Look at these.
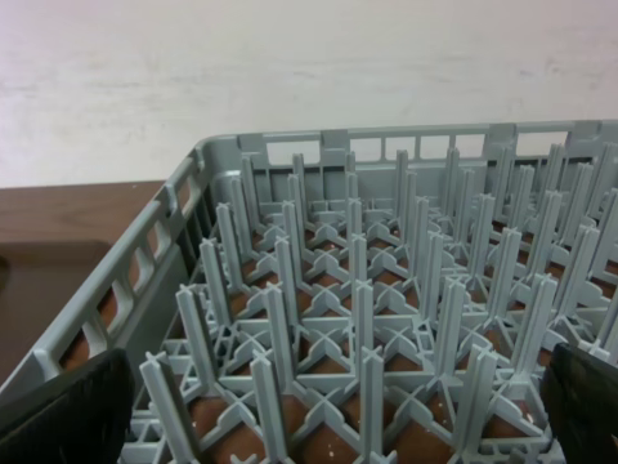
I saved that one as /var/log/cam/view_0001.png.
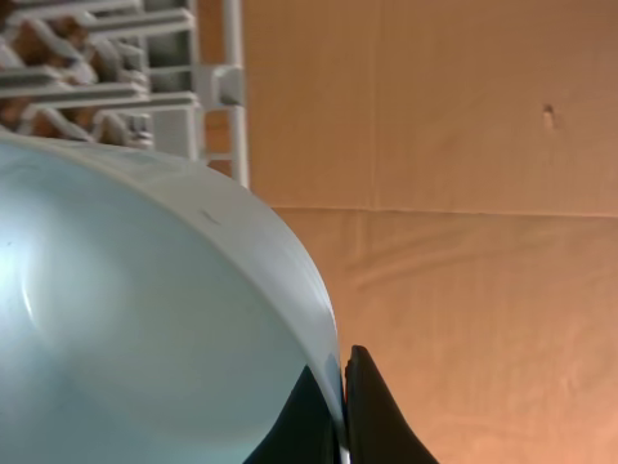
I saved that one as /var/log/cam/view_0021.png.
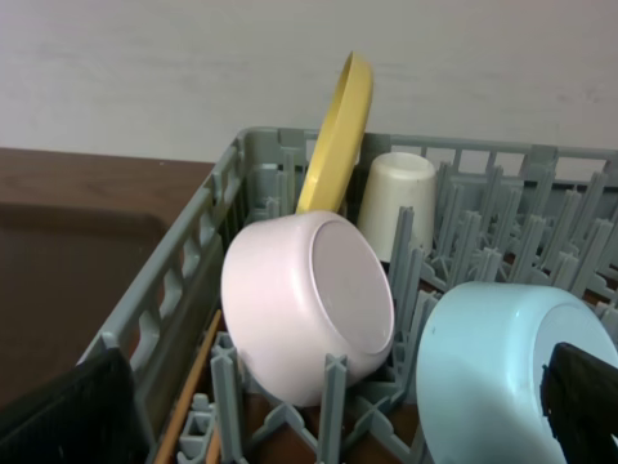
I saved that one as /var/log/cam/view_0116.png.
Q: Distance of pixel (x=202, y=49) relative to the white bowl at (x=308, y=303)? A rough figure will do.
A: Approximately 45cm
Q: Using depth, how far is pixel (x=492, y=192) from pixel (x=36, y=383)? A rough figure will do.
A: Approximately 43cm
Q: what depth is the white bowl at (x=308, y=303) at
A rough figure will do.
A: Approximately 21cm
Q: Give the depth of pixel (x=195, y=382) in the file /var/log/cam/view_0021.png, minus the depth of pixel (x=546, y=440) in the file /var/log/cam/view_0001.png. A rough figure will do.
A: -9cm
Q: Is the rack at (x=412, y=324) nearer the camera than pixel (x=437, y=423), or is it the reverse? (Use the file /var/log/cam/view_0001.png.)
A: Pixel (x=437, y=423)
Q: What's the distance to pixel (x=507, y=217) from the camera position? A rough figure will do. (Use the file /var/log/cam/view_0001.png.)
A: Approximately 46cm
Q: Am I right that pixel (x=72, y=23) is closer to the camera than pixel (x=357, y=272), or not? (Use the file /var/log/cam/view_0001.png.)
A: No
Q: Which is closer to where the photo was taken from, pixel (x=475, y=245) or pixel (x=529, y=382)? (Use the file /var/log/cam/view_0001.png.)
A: Pixel (x=529, y=382)
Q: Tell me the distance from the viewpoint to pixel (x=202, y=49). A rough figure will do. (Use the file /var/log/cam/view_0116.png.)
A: Approximately 54cm
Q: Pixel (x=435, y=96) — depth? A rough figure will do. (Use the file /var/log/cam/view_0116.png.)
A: Approximately 55cm
